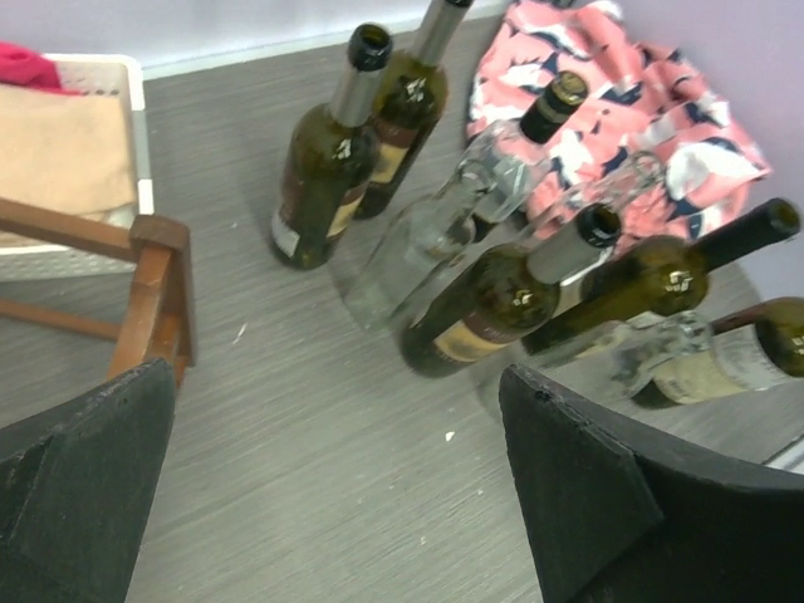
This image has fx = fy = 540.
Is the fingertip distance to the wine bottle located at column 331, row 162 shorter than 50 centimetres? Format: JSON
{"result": true}

